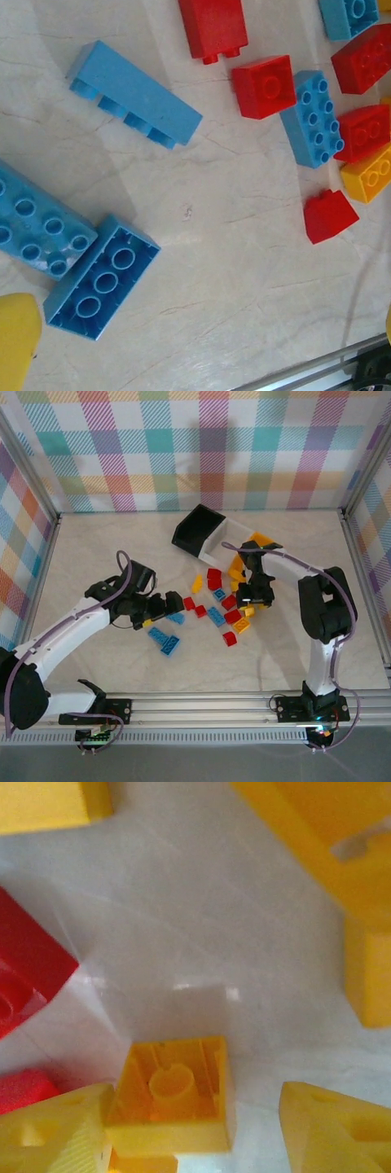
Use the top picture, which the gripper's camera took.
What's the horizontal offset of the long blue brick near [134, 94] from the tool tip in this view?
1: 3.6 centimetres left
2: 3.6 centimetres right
1
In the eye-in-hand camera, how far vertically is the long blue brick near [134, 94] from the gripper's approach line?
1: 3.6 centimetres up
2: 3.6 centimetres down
1
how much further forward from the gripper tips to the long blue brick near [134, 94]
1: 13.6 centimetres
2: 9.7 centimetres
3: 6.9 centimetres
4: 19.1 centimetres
2
